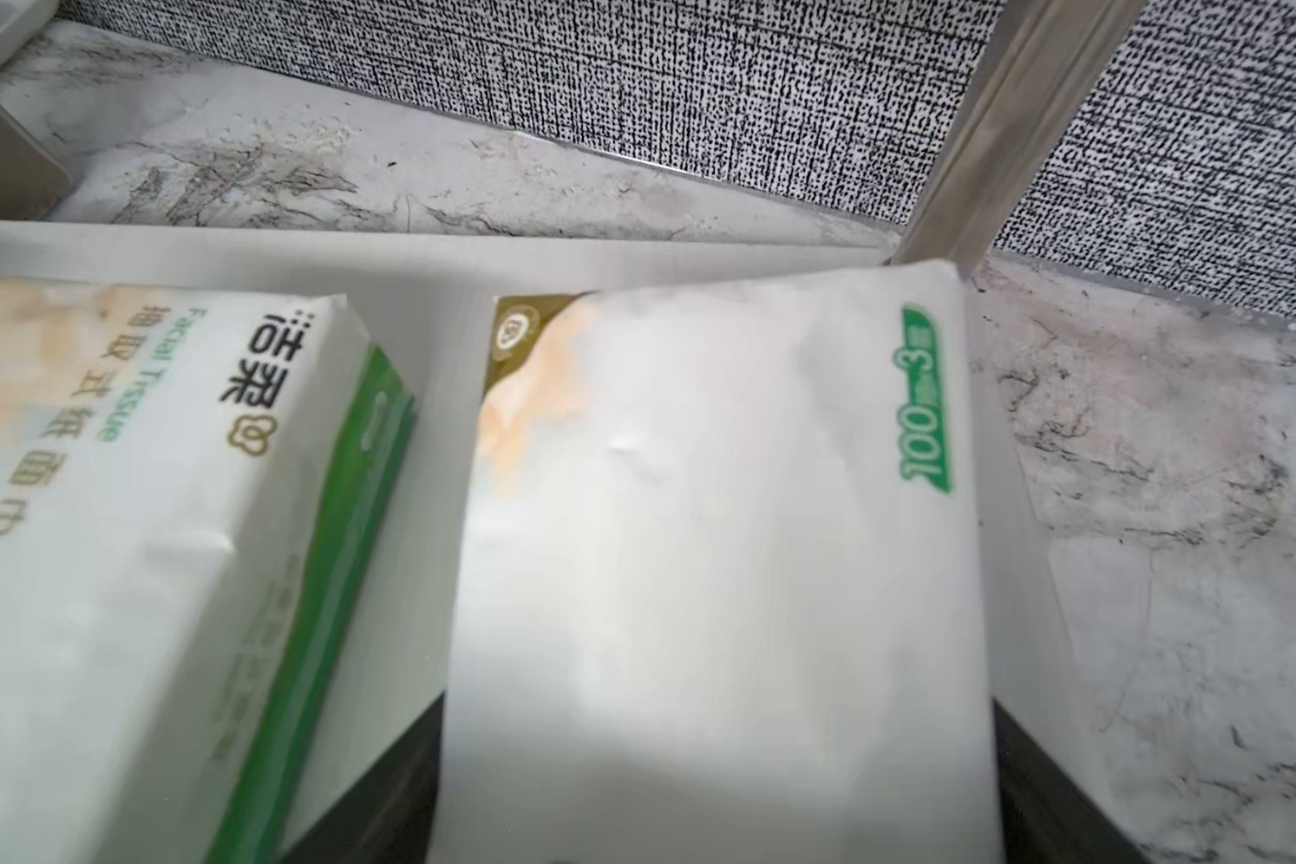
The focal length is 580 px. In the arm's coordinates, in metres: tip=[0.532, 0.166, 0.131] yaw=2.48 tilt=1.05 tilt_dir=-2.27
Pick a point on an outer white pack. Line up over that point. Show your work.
Outer white pack: at (153, 445)
Where the gripper would land: (694, 756)
Error right in the image ≈ -0.106 m
Error up in the image ≈ 0.039 m
Image right, in the arm's axes = (cos(yaw), sin(yaw)) = (cos(2.48), sin(2.48)) = (-0.789, 0.614)
Image up, in the arm's axes = (-sin(yaw), cos(yaw)) = (-0.614, -0.789)
Move = error right × image right + error up × image up = -0.106 × (-0.789, 0.614) + 0.039 × (-0.614, -0.789) = (0.060, -0.096) m
Goal = tip + move = (0.532, 0.166) + (0.060, -0.096) = (0.592, 0.070) m
Length of the move = √(0.060² + (-0.096)²) = 0.113 m
Lined up before moving (within 0.02 m)? 0.113 ≥ 0.02, so no
